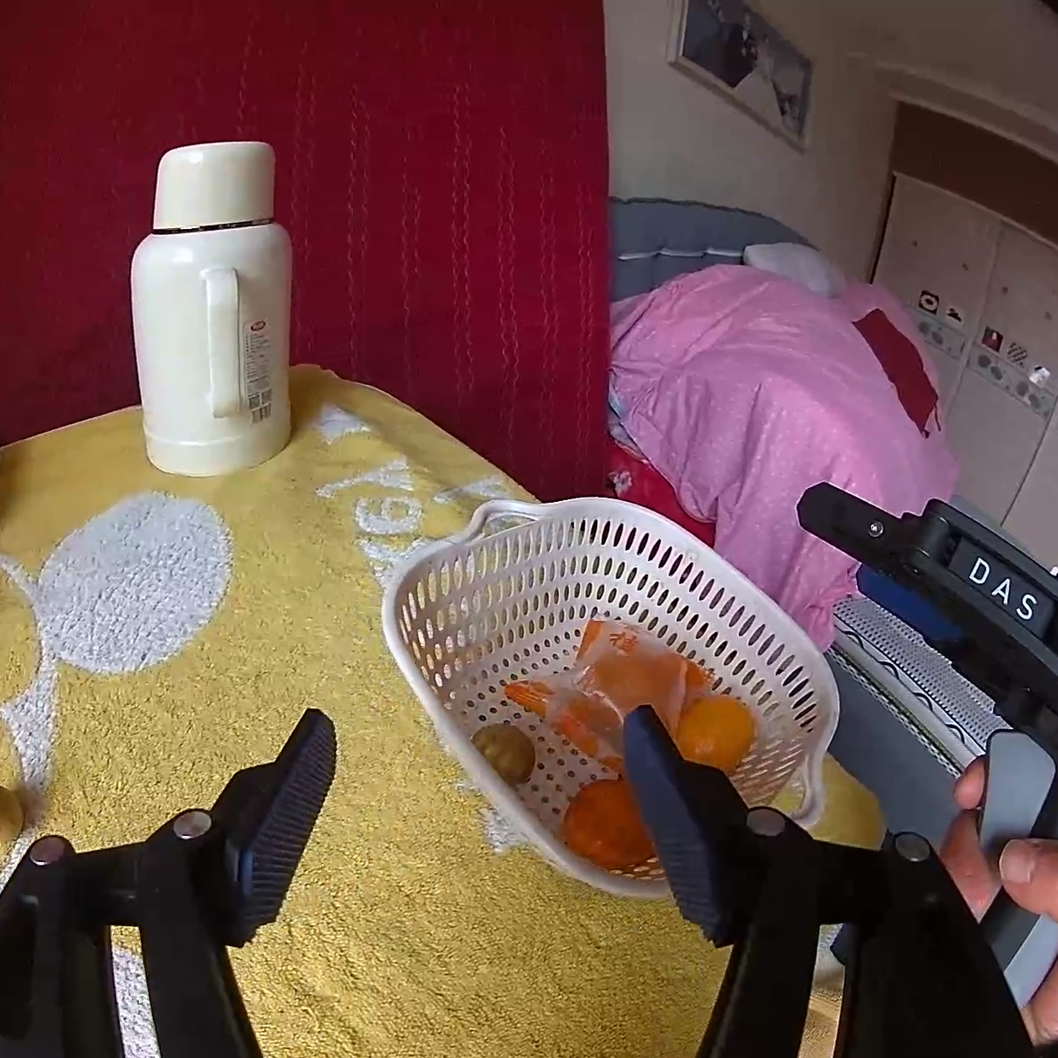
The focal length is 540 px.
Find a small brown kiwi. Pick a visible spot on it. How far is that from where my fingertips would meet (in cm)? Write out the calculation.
Where the fingertips would meet: pixel (477, 717), depth ≈ 13.1 cm
Small brown kiwi: pixel (510, 751), depth ≈ 21.3 cm
Forward = object depth - fingertip depth = 21.3 - 13.1 = 8.2 cm
Right of the fingertips ≈ 1.3 cm
Down from the fingertips ≈ 3.7 cm
Straight-line distance = √(forward² + right² + down²) = √(8.2² + 1.3² + 3.7²) = 9.1 cm
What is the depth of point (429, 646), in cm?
23.2
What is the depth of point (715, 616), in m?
0.25
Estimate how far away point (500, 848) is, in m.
0.20
